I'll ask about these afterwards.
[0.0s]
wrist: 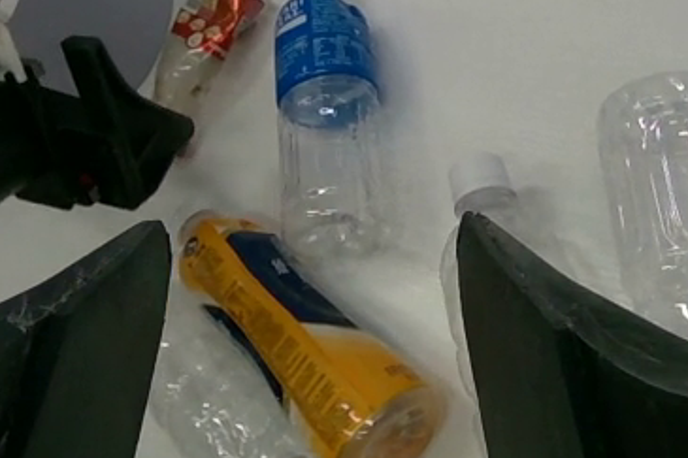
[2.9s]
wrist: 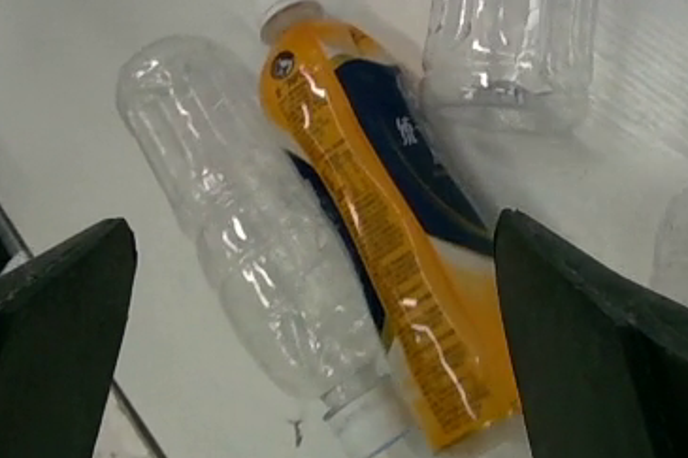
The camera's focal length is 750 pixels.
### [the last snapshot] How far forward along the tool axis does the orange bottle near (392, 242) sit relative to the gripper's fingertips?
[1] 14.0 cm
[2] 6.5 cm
[2] 6.5 cm

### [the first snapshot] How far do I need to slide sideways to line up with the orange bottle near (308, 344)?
left: 1.0 cm

